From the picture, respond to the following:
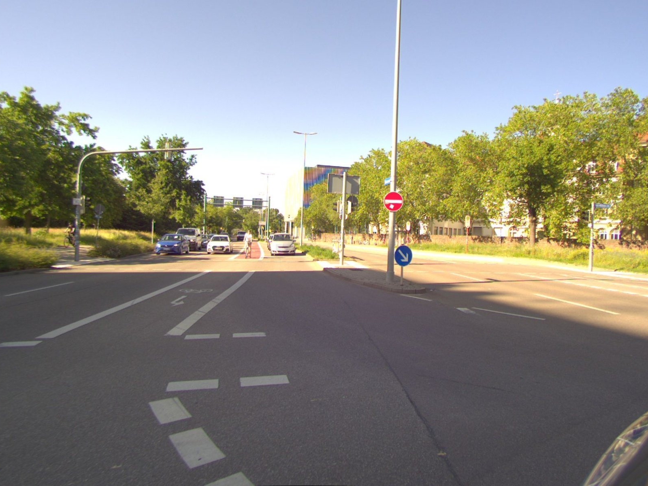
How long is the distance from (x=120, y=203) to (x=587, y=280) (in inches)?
2027

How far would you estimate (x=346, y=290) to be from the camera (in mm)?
10916

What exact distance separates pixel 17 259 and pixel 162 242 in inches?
470

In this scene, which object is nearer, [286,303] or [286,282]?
[286,303]

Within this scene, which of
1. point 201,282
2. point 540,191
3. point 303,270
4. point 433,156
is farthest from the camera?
point 433,156

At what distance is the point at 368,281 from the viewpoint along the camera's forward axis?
12342mm

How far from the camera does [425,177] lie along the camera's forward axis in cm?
6202

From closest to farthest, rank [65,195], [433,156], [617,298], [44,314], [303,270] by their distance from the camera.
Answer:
[44,314] < [617,298] < [303,270] < [65,195] < [433,156]

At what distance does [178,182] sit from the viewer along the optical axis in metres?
71.6

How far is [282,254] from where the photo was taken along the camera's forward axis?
90.8ft

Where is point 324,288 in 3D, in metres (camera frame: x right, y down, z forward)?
(0.00, 1.22, 11.35)

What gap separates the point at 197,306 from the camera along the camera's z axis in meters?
8.24

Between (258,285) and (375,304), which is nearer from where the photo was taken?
(375,304)

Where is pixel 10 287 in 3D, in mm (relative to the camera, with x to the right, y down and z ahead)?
(-8500, 1170, 10566)

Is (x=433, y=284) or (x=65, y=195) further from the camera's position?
(x=65, y=195)

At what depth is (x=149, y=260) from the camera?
21084 mm

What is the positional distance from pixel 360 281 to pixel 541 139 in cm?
3342

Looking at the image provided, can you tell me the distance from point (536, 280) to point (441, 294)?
229 inches

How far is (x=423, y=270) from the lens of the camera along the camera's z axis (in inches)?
692

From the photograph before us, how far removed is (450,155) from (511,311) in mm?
55209

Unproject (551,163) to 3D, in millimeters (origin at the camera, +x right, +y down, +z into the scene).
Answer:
(19058, -6414, 34642)

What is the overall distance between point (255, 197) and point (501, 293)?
60.6 m

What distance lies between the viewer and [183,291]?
34.3ft
